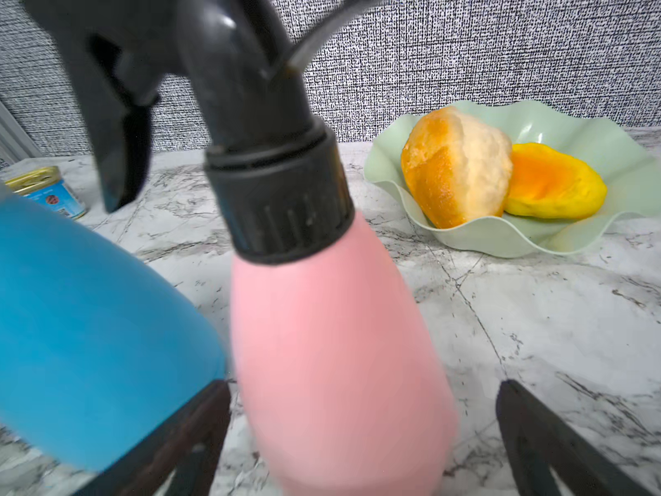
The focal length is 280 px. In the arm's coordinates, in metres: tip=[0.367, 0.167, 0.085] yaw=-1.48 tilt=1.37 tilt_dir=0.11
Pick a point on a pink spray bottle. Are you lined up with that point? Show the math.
Pink spray bottle: at (335, 344)
Going straight down, the gripper lands at: (367, 399)
Offset right in the picture ≈ -0.005 m
Offset up in the picture ≈ -0.001 m
Picture right, in the arm's axes = (cos(yaw), sin(yaw)) = (cos(-1.48), sin(-1.48)) = (0.091, -0.996)
Picture up, in the arm's axes = (-sin(yaw), cos(yaw)) = (0.996, 0.091)
Move = offset right × picture right + offset up × picture up = -0.005 × (0.091, -0.996) + (-0.001) × (0.996, 0.091) = (-0.001, 0.005) m
Goal = tip + move = (0.367, 0.167) + (-0.001, 0.005) = (0.366, 0.172) m
Length of the move = √((-0.001)² + 0.005²) = 0.005 m
Lined up (within 0.02 m)? 0.005 < 0.02, so yes
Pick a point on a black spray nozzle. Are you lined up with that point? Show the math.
Black spray nozzle: at (219, 85)
Going straight down, the gripper lands at: (367, 399)
Offset right in the picture ≈ -0.018 m
Offset up in the picture ≈ 0.015 m
Picture right, in the arm's axes = (cos(yaw), sin(yaw)) = (cos(-1.48), sin(-1.48)) = (0.091, -0.996)
Picture up, in the arm's axes = (-sin(yaw), cos(yaw)) = (0.996, 0.091)
Move = offset right × picture right + offset up × picture up = -0.018 × (0.091, -0.996) + 0.015 × (0.996, 0.091) = (0.013, 0.019) m
Goal = tip + move = (0.367, 0.167) + (0.013, 0.019) = (0.380, 0.186) m
Length of the move = √(0.013² + 0.019²) = 0.023 m
Lined up (within 0.02 m)? 0.023 ≥ 0.02, so no
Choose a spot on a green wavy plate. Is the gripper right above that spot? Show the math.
Green wavy plate: at (601, 141)
Going straight down, the gripper lands at: (367, 399)
Offset right in the picture ≈ 0.209 m
Offset up in the picture ≈ 0.204 m
Picture right, in the arm's axes = (cos(yaw), sin(yaw)) = (cos(-1.48), sin(-1.48)) = (0.091, -0.996)
Picture up, in the arm's axes = (-sin(yaw), cos(yaw)) = (0.996, 0.091)
Move = offset right × picture right + offset up × picture up = 0.209 × (0.091, -0.996) + 0.204 × (0.996, 0.091) = (0.222, -0.190) m
Goal = tip + move = (0.367, 0.167) + (0.222, -0.190) = (0.589, -0.023) m
Length of the move = √(0.222² + (-0.190)²) = 0.292 m
Lined up (within 0.02 m)? 0.292 ≥ 0.02, so no
